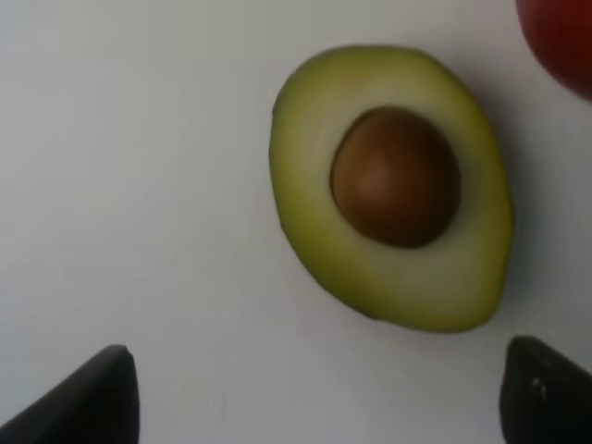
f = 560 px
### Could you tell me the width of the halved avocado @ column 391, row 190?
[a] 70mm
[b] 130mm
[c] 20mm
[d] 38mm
a

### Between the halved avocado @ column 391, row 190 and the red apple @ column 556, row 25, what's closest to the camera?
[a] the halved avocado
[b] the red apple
b

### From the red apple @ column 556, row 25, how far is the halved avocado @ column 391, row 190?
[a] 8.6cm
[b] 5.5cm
b

